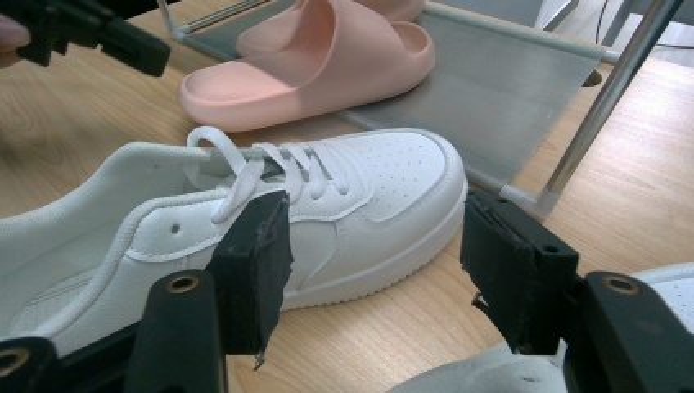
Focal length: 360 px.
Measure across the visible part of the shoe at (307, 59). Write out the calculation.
Physical size ≈ 23.6 cm
Endpoints: (178, 92), (423, 31)
Size in the image = sqrt((423 - 178)^2 + (92 - 31)^2) = 252 px
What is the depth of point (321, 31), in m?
0.339
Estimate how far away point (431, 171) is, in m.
0.206
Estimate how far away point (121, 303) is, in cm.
13.3
